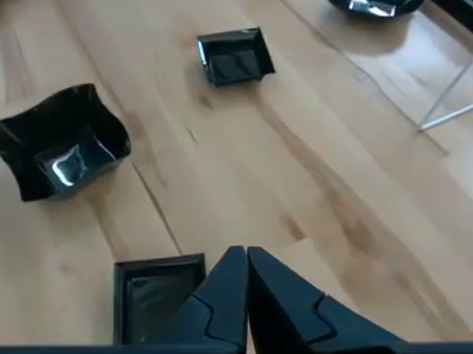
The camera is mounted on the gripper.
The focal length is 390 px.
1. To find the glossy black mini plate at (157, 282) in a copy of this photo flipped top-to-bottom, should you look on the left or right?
left
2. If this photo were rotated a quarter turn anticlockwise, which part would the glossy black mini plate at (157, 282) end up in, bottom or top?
bottom
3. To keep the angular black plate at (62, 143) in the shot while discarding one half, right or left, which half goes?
right
